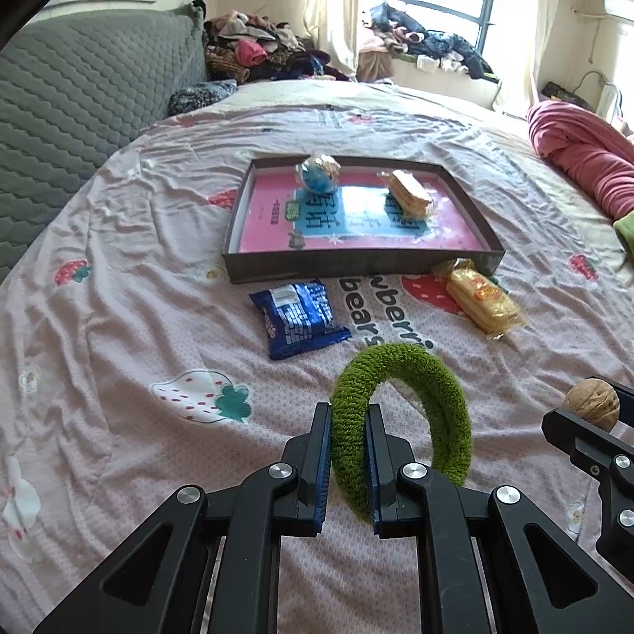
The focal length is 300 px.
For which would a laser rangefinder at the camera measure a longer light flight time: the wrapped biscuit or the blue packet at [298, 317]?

The wrapped biscuit

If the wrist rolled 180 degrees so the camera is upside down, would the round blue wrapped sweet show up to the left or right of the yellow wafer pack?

Right

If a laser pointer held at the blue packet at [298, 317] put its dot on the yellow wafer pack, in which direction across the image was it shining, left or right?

Right

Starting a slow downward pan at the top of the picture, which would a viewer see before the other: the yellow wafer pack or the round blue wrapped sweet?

The round blue wrapped sweet

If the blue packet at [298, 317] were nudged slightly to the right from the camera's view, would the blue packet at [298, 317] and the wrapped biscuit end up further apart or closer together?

Closer together

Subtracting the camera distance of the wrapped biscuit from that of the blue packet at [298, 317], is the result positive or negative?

Negative

